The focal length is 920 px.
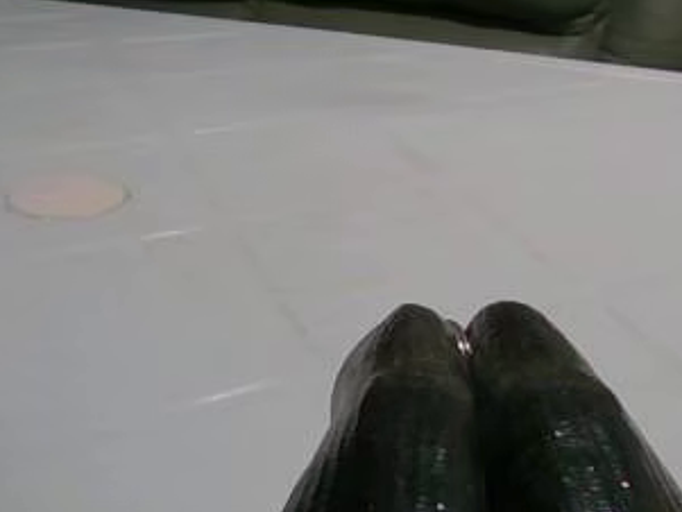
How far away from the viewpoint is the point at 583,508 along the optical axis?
0.06 m

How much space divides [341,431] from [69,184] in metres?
0.34

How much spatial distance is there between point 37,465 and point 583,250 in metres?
0.21

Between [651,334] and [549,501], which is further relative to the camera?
[651,334]

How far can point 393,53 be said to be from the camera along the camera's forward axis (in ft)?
2.15

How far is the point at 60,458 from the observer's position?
0.712 ft

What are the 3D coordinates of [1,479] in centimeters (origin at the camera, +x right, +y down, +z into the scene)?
(-7.8, 5.1, 21.0)

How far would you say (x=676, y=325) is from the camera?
292 mm

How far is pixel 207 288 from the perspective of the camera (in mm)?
302

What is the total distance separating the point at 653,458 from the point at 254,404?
0.593 feet

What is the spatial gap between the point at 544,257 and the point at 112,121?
239 mm

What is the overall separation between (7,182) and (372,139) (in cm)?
17.3

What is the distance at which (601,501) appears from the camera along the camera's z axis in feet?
0.20

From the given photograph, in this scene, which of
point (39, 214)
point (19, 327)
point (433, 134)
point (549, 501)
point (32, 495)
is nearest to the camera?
point (549, 501)

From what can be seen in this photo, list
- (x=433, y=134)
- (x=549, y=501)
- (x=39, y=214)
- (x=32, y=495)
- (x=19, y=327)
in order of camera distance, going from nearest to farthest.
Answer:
(x=549, y=501) < (x=32, y=495) < (x=19, y=327) < (x=39, y=214) < (x=433, y=134)

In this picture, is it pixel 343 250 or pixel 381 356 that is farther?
pixel 343 250

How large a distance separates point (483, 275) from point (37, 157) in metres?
0.21

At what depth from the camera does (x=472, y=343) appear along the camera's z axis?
9.3cm

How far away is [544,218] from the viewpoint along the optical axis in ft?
1.22

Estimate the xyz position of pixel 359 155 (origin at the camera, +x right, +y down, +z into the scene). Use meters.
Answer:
(0.008, -0.048, 0.436)

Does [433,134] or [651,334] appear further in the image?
[433,134]

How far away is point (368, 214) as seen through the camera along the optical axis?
0.37 m

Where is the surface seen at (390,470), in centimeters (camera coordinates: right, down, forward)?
(0.3, 1.5, 6.4)
